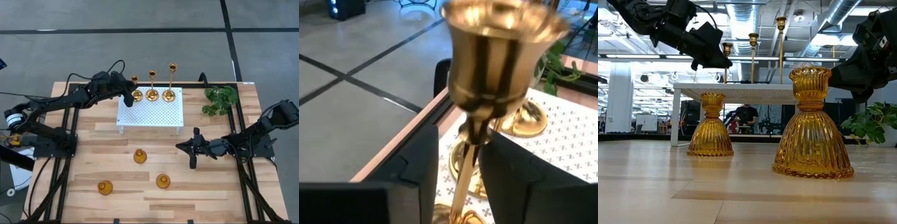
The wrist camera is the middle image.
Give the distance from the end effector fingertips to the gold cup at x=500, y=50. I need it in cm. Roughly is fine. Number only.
6

